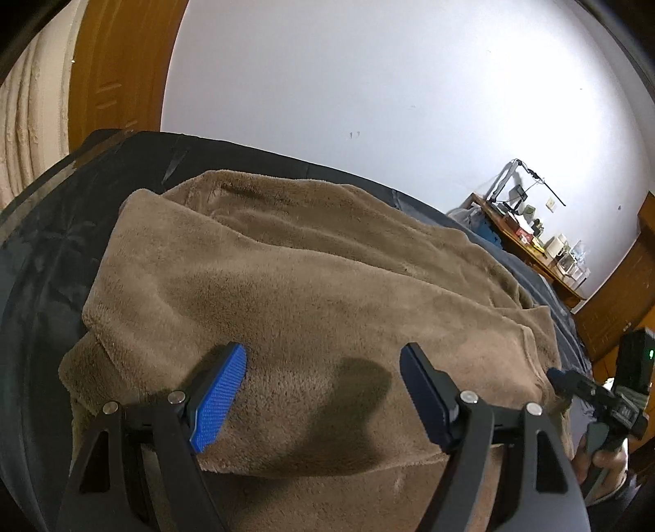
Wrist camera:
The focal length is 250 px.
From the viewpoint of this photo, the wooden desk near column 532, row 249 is 54.2 in away.
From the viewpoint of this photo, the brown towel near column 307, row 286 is 5.8 in away.
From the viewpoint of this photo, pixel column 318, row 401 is 4.4 in away.
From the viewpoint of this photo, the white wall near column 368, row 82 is 43.1 in away.
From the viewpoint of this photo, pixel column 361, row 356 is 5.2 in away.
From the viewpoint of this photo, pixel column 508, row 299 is 11.0 in away.
